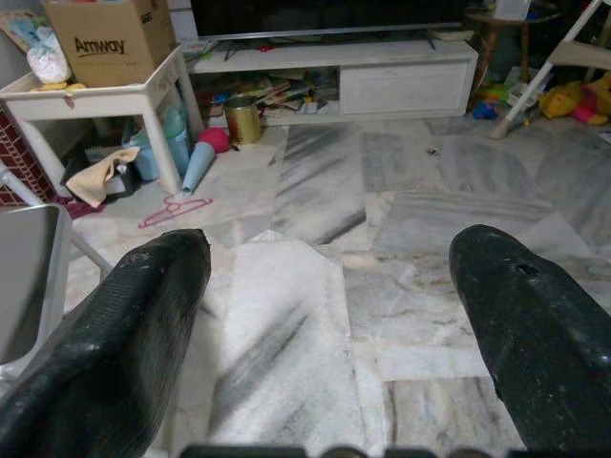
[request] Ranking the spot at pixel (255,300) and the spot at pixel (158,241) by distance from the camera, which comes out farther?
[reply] The spot at pixel (255,300).
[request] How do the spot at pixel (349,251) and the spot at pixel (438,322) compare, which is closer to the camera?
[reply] The spot at pixel (438,322).
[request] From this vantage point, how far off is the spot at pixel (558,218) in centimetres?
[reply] 119.0 cm.
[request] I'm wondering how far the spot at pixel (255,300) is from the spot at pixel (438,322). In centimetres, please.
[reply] 45.9 cm.
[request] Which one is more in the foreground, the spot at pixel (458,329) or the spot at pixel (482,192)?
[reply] The spot at pixel (458,329).
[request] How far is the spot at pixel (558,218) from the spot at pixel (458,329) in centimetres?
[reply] 56.2 cm.
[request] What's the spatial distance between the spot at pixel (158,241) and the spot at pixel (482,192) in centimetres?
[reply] 137.3 cm.
